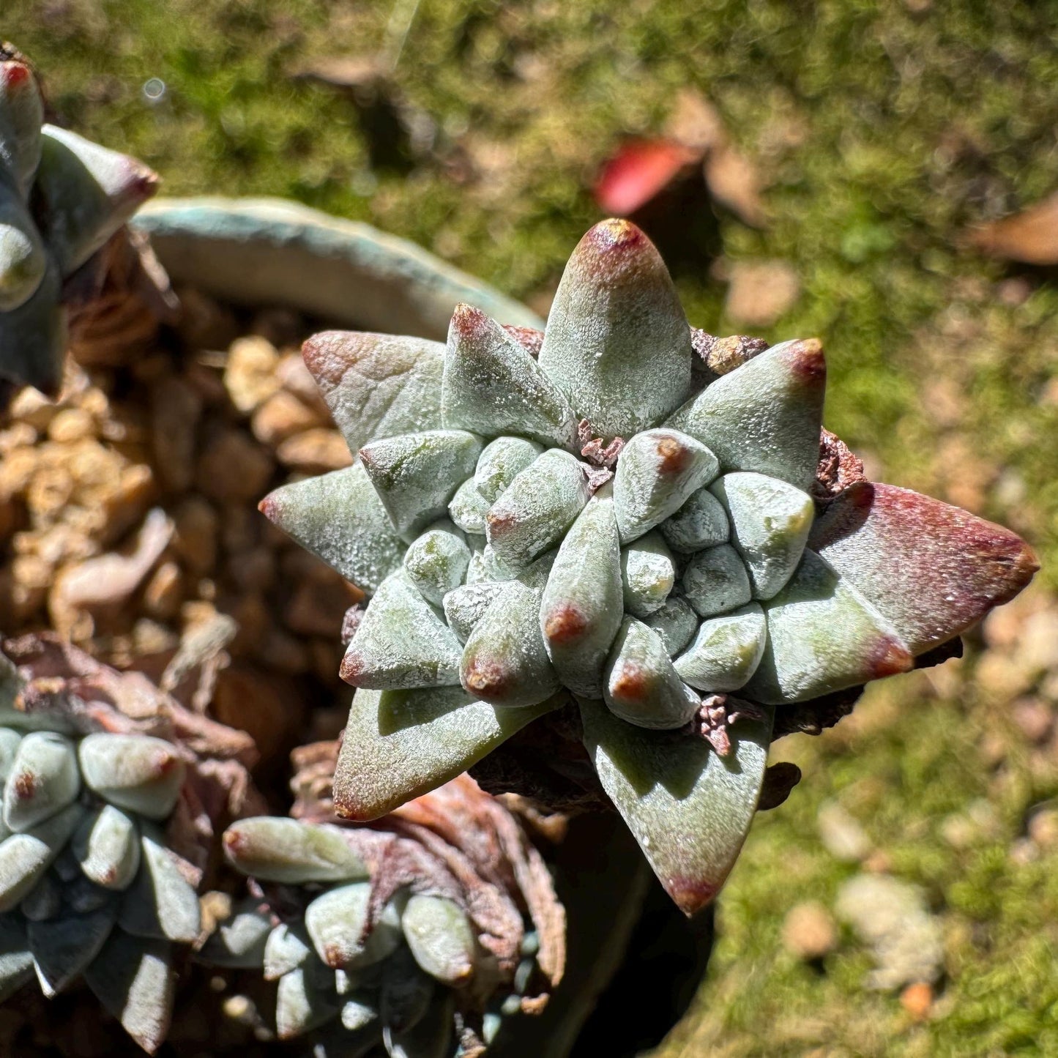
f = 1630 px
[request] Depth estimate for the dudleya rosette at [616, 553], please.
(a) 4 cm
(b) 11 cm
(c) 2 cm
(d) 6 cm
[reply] b
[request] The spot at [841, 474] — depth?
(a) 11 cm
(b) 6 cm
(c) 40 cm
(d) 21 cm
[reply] a
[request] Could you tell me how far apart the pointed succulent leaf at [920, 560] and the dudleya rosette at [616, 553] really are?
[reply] 2 cm
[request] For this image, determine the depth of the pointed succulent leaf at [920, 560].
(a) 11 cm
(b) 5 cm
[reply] a
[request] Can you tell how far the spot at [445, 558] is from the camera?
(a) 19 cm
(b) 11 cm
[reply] b
